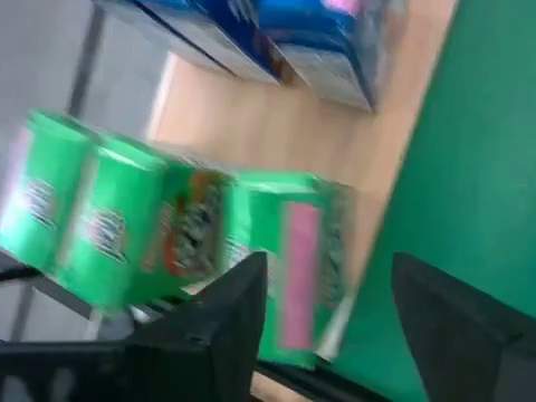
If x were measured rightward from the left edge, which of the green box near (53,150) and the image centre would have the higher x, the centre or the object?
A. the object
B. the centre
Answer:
B. the centre
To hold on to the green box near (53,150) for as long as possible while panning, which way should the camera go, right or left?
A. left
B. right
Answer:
A. left
